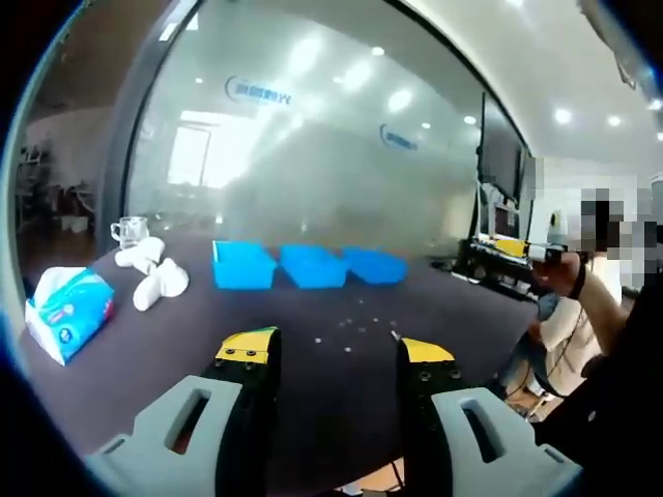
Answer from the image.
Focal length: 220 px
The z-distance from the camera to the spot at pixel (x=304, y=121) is 69.3 centimeters.
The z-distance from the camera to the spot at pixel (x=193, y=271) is 40.3 centimeters.
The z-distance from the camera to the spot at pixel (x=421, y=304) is 46.0 centimeters.
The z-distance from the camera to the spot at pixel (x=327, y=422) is 14.6 centimeters.
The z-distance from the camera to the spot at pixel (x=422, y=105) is 92.4 centimeters.
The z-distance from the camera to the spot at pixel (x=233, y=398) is 4.9 centimeters.
